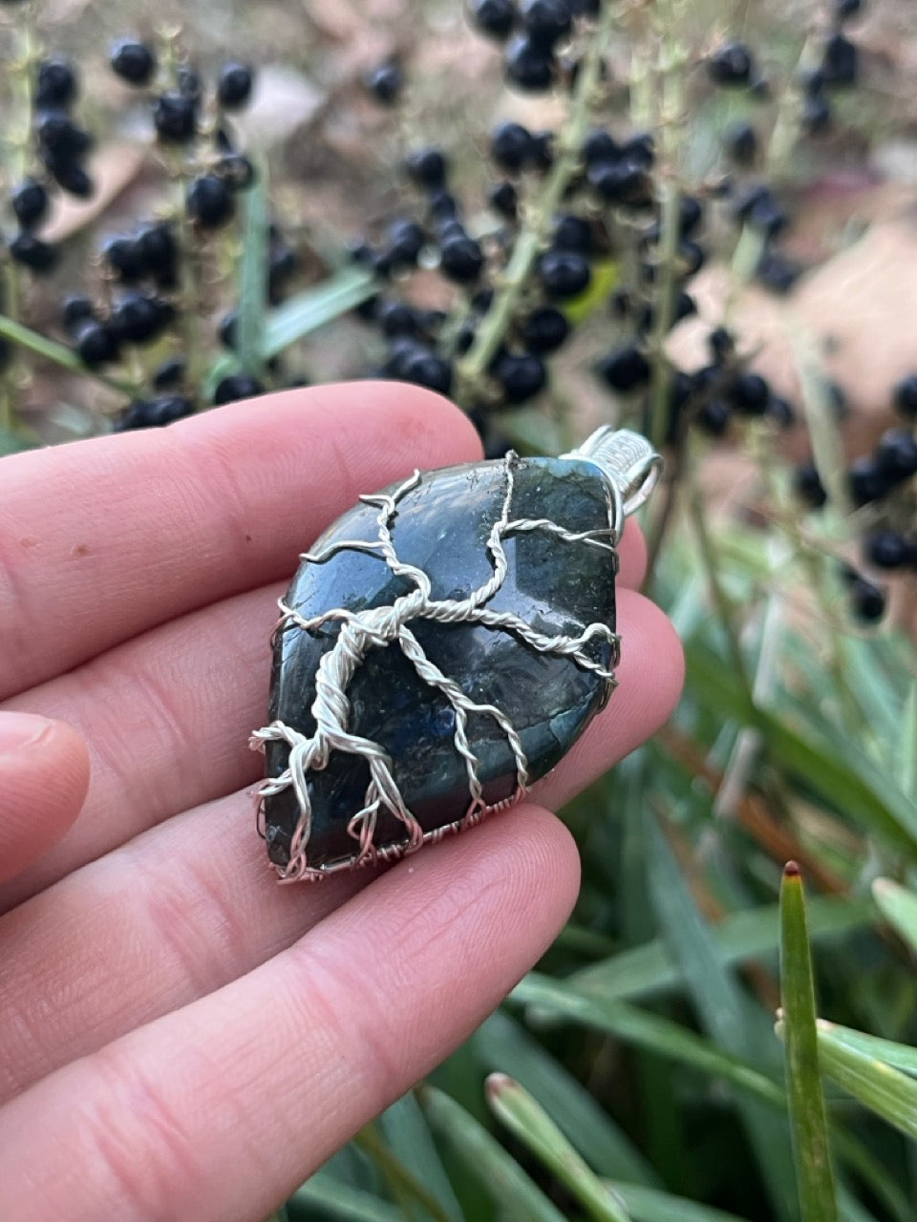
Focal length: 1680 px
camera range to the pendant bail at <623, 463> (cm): 14.6
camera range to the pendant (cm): 13.2
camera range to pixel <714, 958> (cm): 15.0
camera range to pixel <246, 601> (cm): 14.9
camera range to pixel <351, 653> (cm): 13.0
